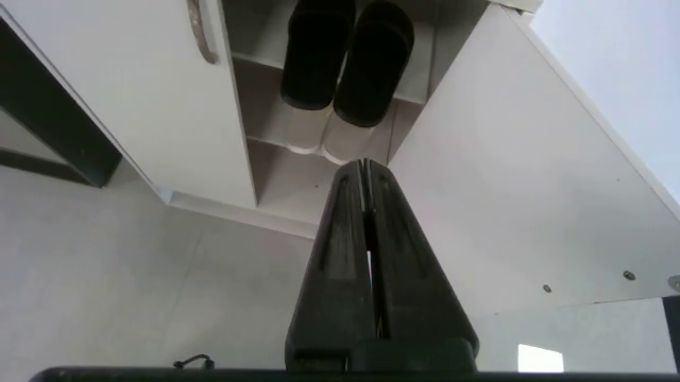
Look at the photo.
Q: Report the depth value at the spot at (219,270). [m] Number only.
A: 1.047
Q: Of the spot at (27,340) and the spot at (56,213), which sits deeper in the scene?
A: spot at (56,213)
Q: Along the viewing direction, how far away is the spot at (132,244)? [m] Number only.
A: 1.061
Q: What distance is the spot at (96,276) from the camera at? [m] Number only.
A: 1.015
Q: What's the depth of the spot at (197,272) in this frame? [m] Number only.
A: 1.040
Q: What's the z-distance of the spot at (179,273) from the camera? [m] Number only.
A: 1.036
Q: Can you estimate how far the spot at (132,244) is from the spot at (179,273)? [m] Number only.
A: 0.176
